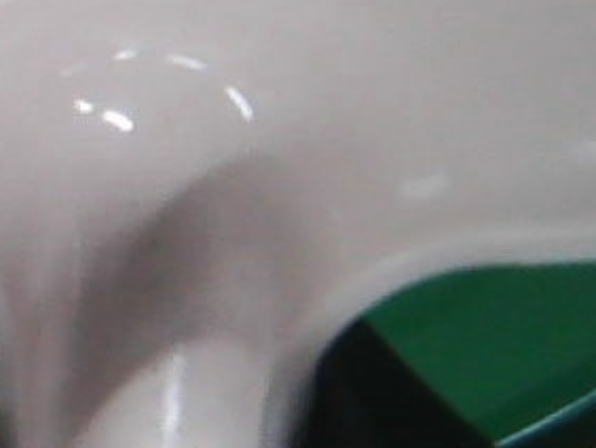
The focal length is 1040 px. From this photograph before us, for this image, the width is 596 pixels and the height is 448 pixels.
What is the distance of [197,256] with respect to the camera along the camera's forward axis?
12.0 centimetres

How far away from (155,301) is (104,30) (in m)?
0.03

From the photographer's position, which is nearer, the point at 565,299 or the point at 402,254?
the point at 402,254

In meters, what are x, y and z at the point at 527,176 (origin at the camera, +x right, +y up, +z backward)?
(0.025, 0.006, -0.122)

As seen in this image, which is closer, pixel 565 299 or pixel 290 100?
pixel 290 100

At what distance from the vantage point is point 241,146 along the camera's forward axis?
0.364 feet

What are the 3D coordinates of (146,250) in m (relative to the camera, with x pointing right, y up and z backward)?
(-0.016, -0.003, -0.113)

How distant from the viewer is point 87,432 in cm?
8.4

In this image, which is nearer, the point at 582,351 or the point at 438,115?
the point at 438,115

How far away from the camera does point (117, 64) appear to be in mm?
113

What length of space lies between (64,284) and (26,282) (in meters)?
0.02

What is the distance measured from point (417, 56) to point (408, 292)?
86mm

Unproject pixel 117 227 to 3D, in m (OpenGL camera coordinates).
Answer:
(-0.018, -0.001, -0.103)

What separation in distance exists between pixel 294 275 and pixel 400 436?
0.091 ft

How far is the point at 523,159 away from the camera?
0.12 metres

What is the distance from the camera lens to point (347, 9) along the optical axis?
0.382ft

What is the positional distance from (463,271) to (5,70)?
10.3cm

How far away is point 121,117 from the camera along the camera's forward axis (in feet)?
0.37

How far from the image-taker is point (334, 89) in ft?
0.38

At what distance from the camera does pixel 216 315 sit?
105 millimetres
